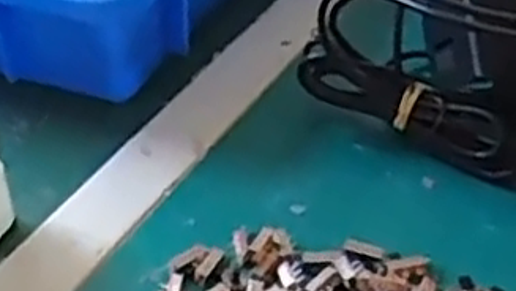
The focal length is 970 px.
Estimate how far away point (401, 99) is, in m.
0.446
